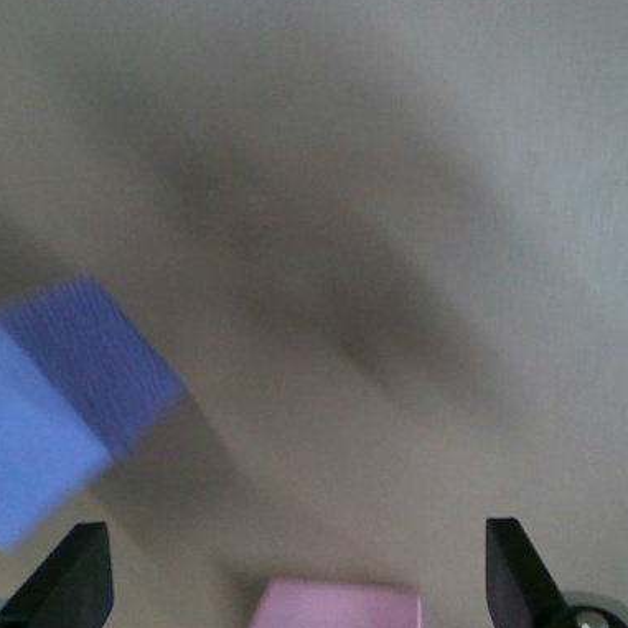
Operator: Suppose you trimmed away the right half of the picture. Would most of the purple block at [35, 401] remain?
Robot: Yes
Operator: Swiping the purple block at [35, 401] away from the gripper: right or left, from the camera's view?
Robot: Left
